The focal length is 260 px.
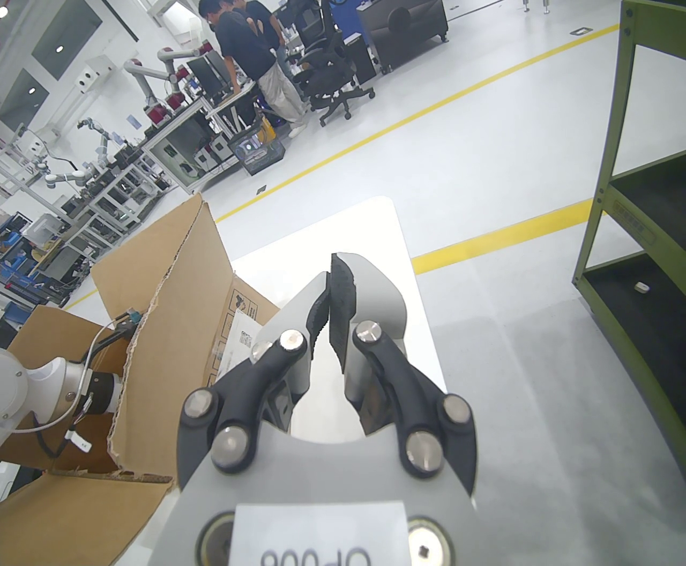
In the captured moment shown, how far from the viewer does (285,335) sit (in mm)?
86

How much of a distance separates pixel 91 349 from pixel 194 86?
3.885m

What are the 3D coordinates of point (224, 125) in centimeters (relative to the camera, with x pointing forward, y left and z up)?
(289.6, 119.9, 170.2)

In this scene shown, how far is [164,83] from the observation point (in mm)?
3342

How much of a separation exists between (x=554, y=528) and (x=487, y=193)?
47.27 inches

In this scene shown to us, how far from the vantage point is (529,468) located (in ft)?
1.989

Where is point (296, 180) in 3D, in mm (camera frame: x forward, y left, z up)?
(2295, 303, 835)

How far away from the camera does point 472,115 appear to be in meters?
1.576

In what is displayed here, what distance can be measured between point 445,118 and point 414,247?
3.721 ft

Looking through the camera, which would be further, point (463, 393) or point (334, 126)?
point (334, 126)

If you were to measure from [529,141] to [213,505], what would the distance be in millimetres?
1737

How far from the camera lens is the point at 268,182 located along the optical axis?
2566 millimetres

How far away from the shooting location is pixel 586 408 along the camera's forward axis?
0.611m

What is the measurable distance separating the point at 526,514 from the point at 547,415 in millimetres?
247

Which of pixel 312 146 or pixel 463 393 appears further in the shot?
pixel 312 146

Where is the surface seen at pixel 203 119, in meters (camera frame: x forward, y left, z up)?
(3.179, 1.583, 1.944)

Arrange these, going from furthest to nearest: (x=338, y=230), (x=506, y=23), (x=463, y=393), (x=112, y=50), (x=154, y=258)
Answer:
(x=112, y=50) > (x=506, y=23) > (x=463, y=393) > (x=338, y=230) > (x=154, y=258)

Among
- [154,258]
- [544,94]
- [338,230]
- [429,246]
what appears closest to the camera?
[154,258]

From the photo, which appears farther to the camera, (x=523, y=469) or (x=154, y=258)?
(x=523, y=469)

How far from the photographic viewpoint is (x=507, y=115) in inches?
55.77

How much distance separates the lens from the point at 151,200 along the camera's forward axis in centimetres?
450.5

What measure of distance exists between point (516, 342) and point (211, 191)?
3.614m

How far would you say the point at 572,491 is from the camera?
53.8cm
